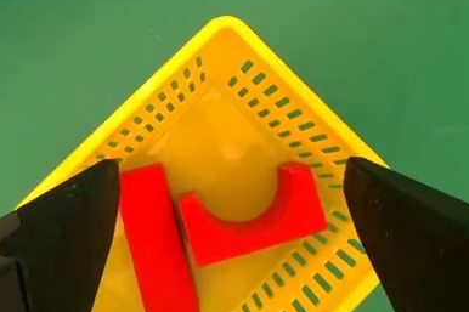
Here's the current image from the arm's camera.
(1) If this image were projected onto a thin translucent screen, which side of the red bar at (159, 253) would the red arch at (252, 223) seem to be on, right or left, to someone standing behind the screen?
Solution: left
(2) As the camera sees it, on which side, right or left, is the red arch at (252, 223) free to be touched without a sideways swipe also catching the red bar at (159, 253)?
Solution: right
